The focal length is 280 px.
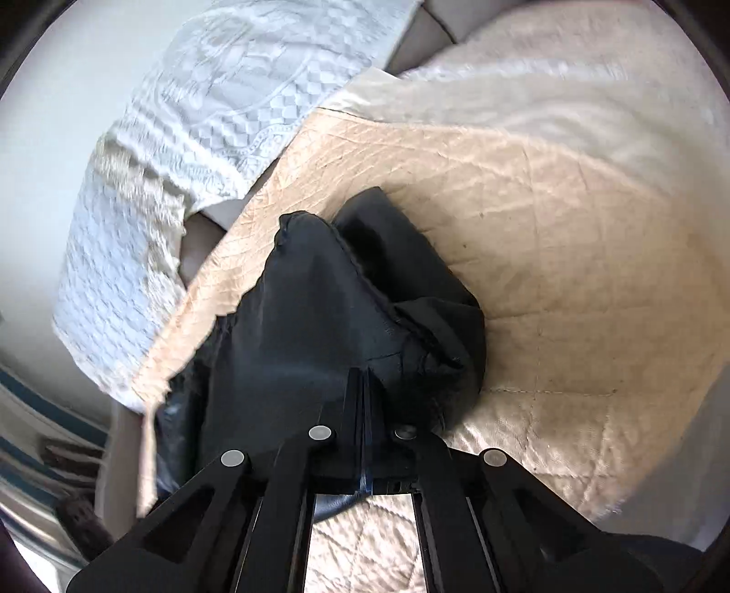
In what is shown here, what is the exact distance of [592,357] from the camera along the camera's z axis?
0.087 m

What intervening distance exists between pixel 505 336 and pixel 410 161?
0.615 ft

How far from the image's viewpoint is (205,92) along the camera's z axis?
0.377 m

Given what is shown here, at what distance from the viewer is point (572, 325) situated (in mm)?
98

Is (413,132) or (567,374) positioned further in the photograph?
(413,132)

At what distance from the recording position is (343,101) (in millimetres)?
370

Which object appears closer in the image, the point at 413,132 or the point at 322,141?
the point at 413,132

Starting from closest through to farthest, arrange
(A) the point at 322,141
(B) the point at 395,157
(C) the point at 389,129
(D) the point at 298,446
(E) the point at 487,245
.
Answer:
(D) the point at 298,446, (E) the point at 487,245, (B) the point at 395,157, (C) the point at 389,129, (A) the point at 322,141

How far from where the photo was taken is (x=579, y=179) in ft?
0.370

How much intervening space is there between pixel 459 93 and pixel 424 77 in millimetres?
121

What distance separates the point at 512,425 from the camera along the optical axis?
9.9 centimetres

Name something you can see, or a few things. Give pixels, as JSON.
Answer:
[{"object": "black garment", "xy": [310, 310]}]

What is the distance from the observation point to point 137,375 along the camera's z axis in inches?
21.88

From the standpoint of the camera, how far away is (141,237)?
1.530 ft

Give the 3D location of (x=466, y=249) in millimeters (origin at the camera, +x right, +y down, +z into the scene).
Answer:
(59, -33, 152)

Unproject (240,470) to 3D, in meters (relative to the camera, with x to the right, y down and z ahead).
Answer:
(-0.033, 0.044, 0.063)

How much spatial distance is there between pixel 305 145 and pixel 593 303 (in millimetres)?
482

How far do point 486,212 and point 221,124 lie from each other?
0.526 m
